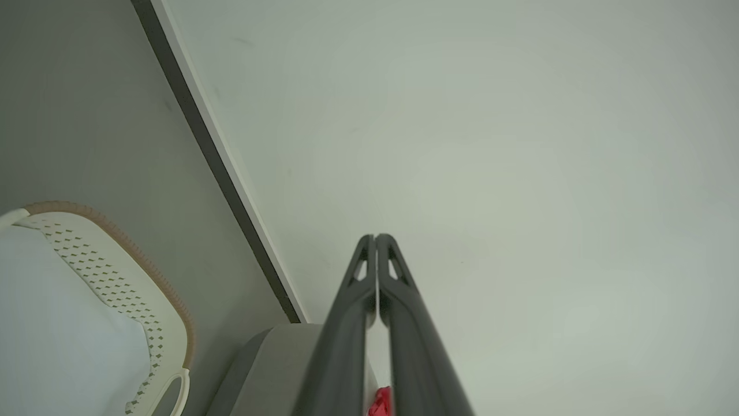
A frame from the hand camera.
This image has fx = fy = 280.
Between the surface at x=239, y=81 and the surface at x=523, y=272, the one more in the foreground is the surface at x=239, y=81.
Relative to the camera, the surface at x=145, y=186 sits at a depth of 20.7 inches.
Along the camera's viewing axis, the surface at x=651, y=290 is 30.4 inches out.
Of the surface at x=76, y=268 and the surface at x=589, y=227, nearest the camera position is the surface at x=76, y=268.
